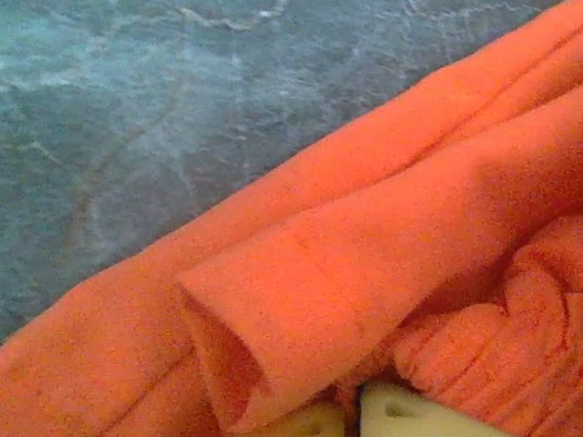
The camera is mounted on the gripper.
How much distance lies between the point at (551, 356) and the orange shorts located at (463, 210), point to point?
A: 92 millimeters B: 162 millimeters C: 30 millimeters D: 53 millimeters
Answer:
C: 30 millimeters
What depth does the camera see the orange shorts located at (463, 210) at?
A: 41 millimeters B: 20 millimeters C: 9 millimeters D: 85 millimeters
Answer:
D: 85 millimeters
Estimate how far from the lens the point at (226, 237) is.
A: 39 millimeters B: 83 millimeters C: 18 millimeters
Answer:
B: 83 millimeters
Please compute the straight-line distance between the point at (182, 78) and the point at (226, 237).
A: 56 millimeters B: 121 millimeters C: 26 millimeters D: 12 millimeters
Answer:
C: 26 millimeters
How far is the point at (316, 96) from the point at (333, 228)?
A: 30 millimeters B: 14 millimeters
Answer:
A: 30 millimeters
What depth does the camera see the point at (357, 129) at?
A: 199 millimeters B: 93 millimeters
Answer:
B: 93 millimeters
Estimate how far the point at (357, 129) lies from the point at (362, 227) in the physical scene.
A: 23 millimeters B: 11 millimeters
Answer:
A: 23 millimeters
